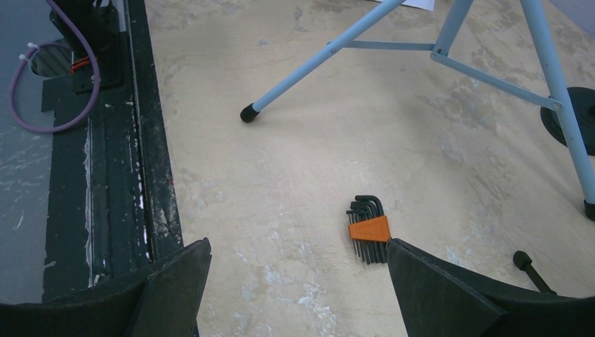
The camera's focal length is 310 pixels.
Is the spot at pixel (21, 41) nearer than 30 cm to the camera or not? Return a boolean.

False

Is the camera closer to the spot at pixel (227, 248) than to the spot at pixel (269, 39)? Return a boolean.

True

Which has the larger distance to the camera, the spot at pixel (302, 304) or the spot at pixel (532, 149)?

The spot at pixel (532, 149).

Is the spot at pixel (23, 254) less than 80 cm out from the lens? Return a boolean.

True

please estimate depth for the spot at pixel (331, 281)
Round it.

Approx. 33 cm.

